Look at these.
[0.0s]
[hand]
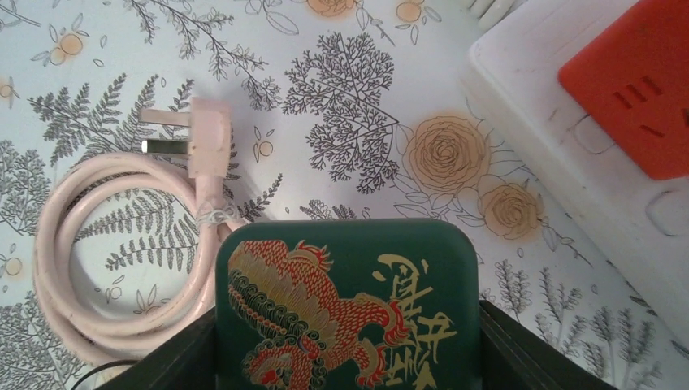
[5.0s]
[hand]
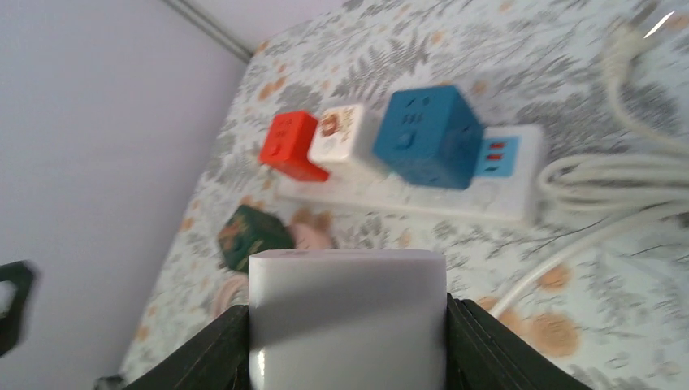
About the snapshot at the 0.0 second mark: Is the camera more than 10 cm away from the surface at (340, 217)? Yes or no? yes
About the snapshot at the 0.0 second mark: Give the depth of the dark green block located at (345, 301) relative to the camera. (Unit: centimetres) 7.3 cm
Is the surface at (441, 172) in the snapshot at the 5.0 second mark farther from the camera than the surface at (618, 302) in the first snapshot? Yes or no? yes
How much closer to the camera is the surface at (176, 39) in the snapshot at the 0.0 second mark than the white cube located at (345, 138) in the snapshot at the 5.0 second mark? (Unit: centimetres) 11.8 cm
